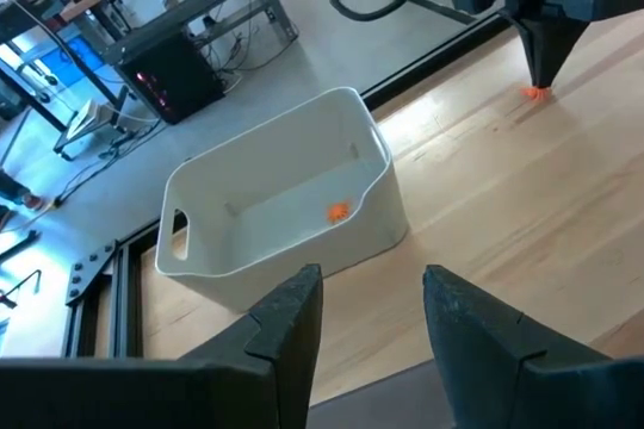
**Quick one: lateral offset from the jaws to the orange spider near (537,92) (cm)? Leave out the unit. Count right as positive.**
+17.7

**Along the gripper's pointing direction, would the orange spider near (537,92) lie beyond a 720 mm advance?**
no

